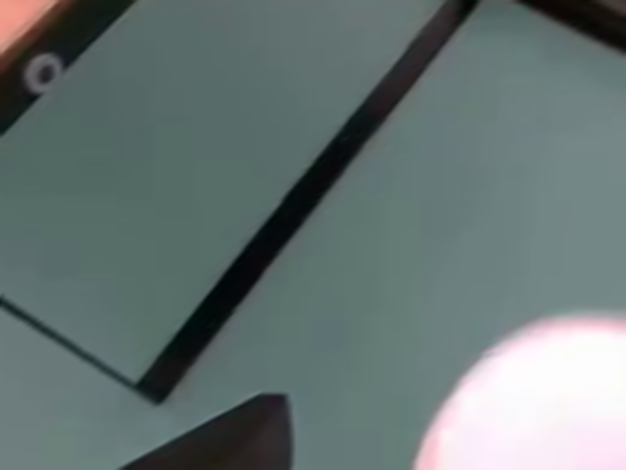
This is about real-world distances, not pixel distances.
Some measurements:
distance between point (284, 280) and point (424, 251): 5.0 cm
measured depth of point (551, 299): 25.4 cm
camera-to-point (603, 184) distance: 26.9 cm
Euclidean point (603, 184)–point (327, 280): 10.6 cm
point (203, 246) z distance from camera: 28.4 cm
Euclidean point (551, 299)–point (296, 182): 10.1 cm
